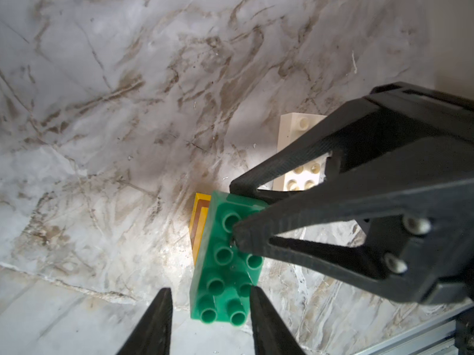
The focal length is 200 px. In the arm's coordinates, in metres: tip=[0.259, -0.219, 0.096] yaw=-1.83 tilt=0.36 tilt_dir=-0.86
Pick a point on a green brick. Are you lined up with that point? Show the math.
Green brick: pixel (227, 261)
Spot straight below the gripper: (210, 291)
Gap right in the image ≈ 0.007 m
Gap up in the image ≈ 0.015 m
Image right, in the arm's axes = (cos(yaw), sin(yaw)) = (cos(-1.83), sin(-1.83)) = (-0.256, -0.967)
Image up, in the arm's axes = (-sin(yaw), cos(yaw)) = (0.967, -0.256)
Move = gap right · image right + gap up · image up = 0.007 · (-0.256, -0.967) + 0.015 · (0.967, -0.256) = (0.013, -0.011) m
New position = tip + move = (0.259, -0.219) + (0.013, -0.011) = (0.272, -0.230) m
Length of the move = √(0.013² + (-0.011)²) = 0.017 m
Lined up (within 0.02 m)? 0.017 < 0.02, so yes
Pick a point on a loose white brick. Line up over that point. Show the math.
Loose white brick: pixel (288, 131)
Spot straight below the gripper: (210, 291)
Gap right in the image ≈ 0.076 m
Gap up in the image ≈ 0.077 m
Image right, in the arm's axes = (cos(yaw), sin(yaw)) = (cos(-1.83), sin(-1.83)) = (-0.256, -0.967)
Image up, in the arm's axes = (-sin(yaw), cos(yaw)) = (0.967, -0.256)
Move = gap right · image right + gap up · image up = 0.076 · (-0.256, -0.967) + 0.077 · (0.967, -0.256) = (0.055, -0.093) m
New position = tip + move = (0.259, -0.219) + (0.055, -0.093) = (0.314, -0.312) m
Length of the move = √(0.055² + (-0.093)²) = 0.108 m
Lined up already (within 0.02 m)? 0.108 ≥ 0.02, so no
